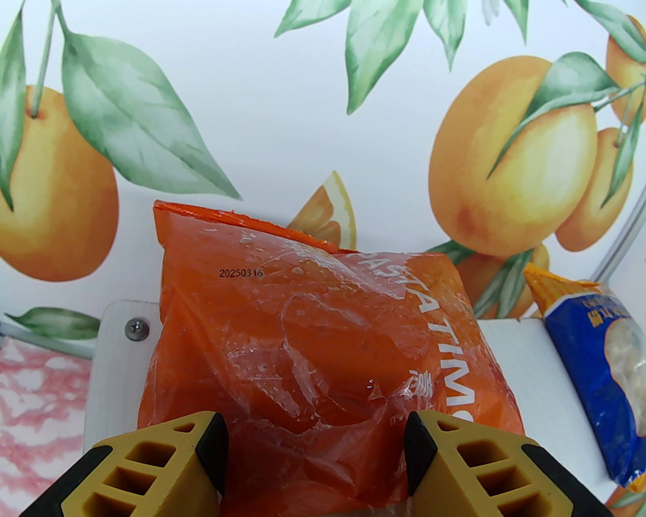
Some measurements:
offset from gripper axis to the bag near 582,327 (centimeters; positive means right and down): [25.0, 7.3]
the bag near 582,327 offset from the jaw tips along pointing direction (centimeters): 10.1
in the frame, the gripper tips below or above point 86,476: above
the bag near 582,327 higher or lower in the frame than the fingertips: higher
